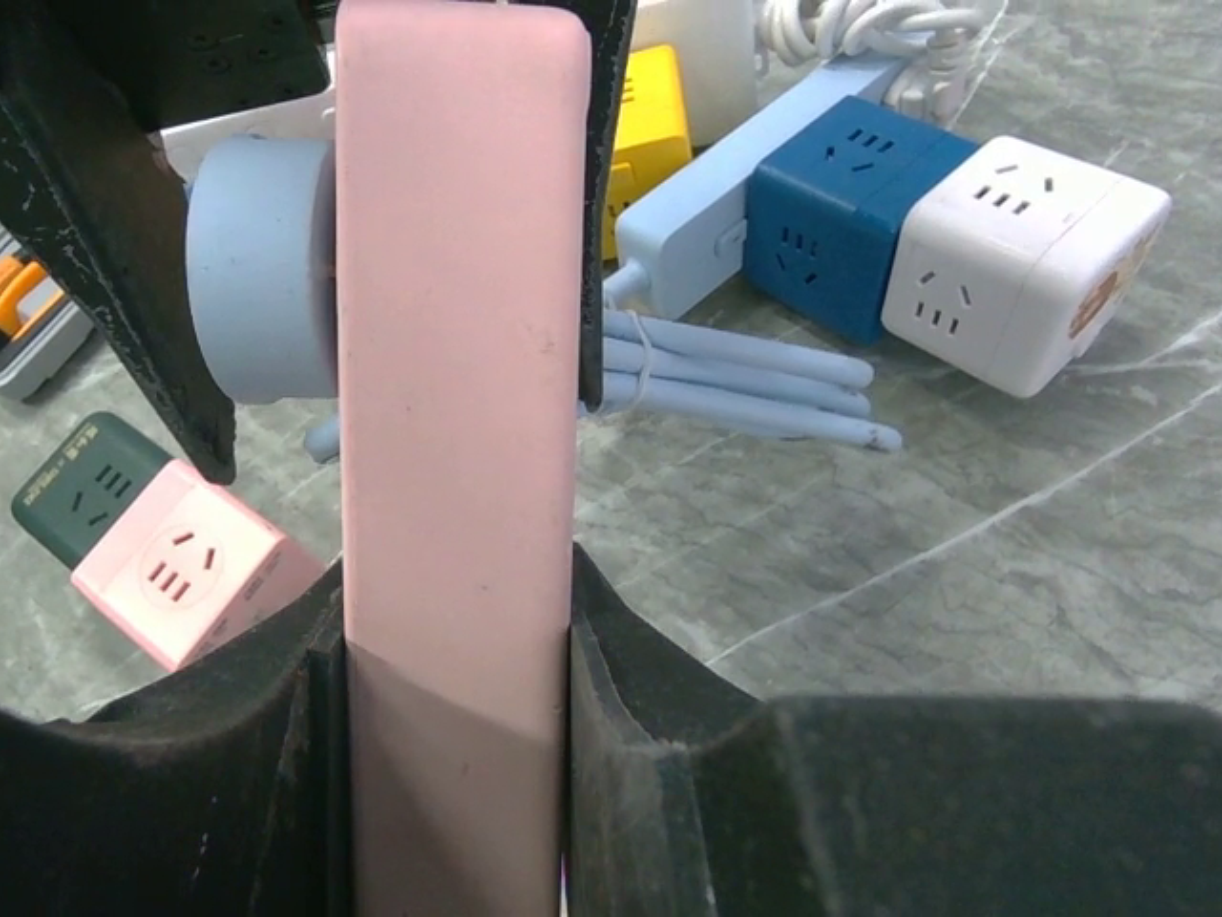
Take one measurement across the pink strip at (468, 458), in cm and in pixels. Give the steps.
Real span ≈ 2.6 cm
Endpoints: (342, 458), (573, 458)
Span in pixels = 573 - 342 = 231 px
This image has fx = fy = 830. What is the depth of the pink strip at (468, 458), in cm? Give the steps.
Depth = focal length × real span / span in pixels = 830 × 2.6 / 231 = 9.3 cm
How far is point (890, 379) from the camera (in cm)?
31.9
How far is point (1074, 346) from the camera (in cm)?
27.4
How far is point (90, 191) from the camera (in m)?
0.132
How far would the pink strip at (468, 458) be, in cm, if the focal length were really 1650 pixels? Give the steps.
Depth = focal length × real span / span in pixels = 1650 × 2.6 / 231 = 18.6 cm
